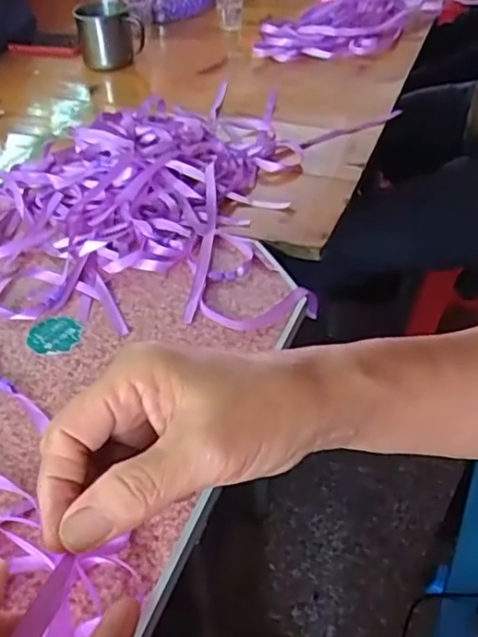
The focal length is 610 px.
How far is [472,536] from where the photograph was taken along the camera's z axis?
72.6 centimetres

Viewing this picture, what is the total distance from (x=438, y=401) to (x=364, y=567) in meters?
0.89

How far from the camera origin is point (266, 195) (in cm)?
64.8

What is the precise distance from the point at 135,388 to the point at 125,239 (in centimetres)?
36.0

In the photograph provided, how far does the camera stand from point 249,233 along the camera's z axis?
0.60m

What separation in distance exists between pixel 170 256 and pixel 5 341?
0.540ft

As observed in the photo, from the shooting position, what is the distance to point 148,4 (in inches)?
41.09

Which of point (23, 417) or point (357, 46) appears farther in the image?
point (357, 46)

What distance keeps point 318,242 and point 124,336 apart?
208mm

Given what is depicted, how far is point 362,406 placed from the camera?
0.27m

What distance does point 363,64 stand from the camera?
87.2 cm

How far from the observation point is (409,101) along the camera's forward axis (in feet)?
3.98

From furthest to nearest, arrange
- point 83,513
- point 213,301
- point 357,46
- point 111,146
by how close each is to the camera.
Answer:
point 357,46 → point 111,146 → point 213,301 → point 83,513

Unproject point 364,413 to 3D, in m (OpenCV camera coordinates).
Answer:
(0.053, 0.042, 0.272)

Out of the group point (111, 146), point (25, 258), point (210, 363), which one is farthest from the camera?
point (111, 146)

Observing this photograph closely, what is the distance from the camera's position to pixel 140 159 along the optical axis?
2.109 ft

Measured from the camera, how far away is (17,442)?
1.362 feet

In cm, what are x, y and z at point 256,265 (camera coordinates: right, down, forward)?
(1.3, -4.6, 54.9)

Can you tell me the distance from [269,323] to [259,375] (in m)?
0.25

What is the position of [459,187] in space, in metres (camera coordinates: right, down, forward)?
(0.314, -0.187, 0.947)

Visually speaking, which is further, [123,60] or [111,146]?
[123,60]

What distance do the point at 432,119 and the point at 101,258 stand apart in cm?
86.9

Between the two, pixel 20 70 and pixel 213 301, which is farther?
pixel 20 70
